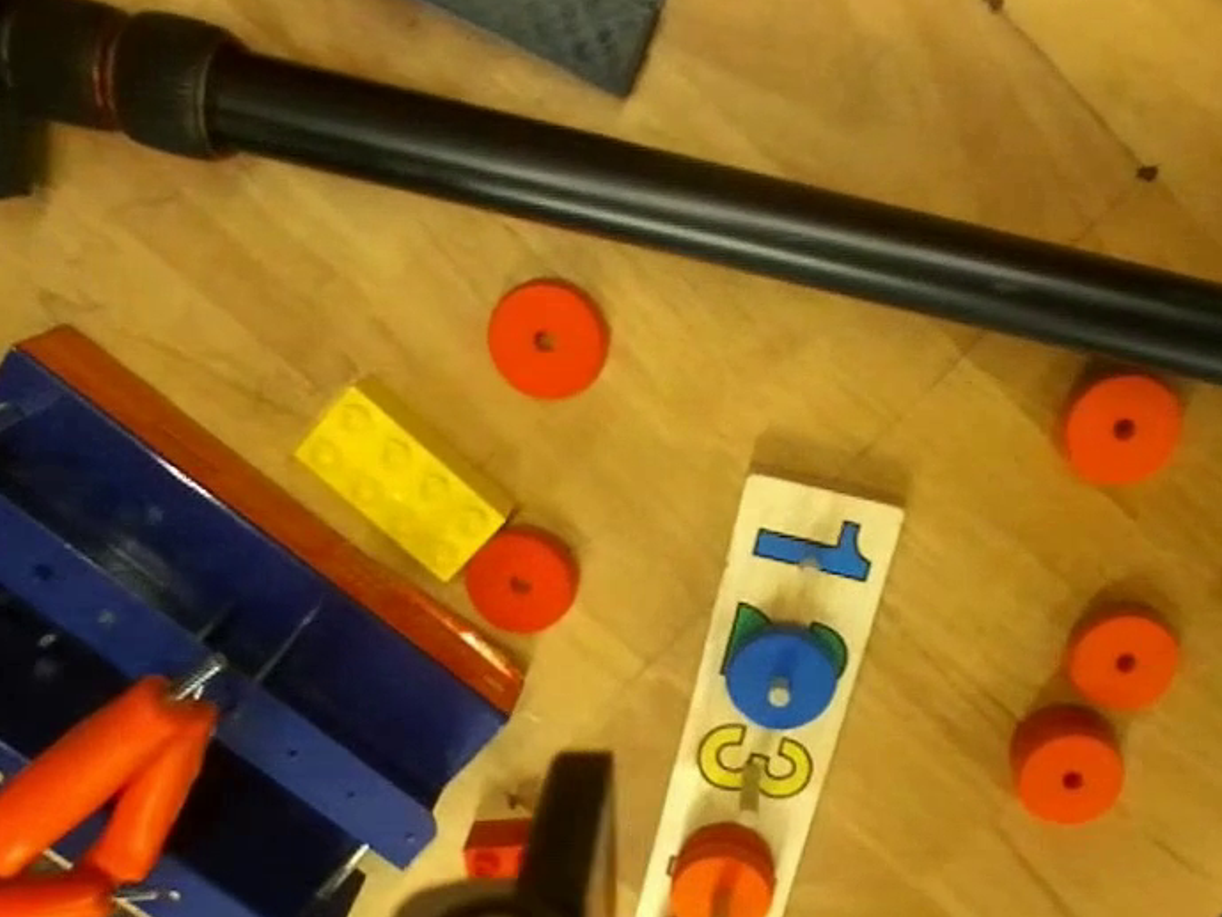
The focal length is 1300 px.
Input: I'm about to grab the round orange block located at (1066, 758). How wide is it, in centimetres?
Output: 3.7 centimetres
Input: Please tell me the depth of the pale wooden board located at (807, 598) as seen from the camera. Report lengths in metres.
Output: 0.439 metres
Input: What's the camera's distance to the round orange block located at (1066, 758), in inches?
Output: 17.7 inches
